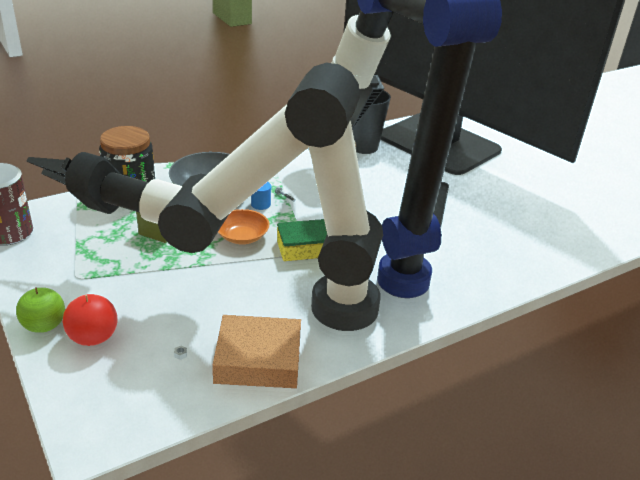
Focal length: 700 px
How far do you reckon the monitor located at column 511, row 77 is from the cylinder located at column 262, row 197, in metres?
=> about 0.50 m
How far do you reckon the sponge located at column 301, row 239 is from the box located at column 257, row 351, in metres?
=> about 0.25 m
How far do you reckon the spot at column 195, row 445 is from the spot at column 464, row 170, in metres?
=> about 0.78 m
How far do you reckon the spot at column 253, row 307 is from the spot at column 261, row 111, in metres?
=> about 2.49 m
How far do you reckon the spot at column 203, row 157 is from the spot at column 594, row 205, in metres?
=> about 0.73 m
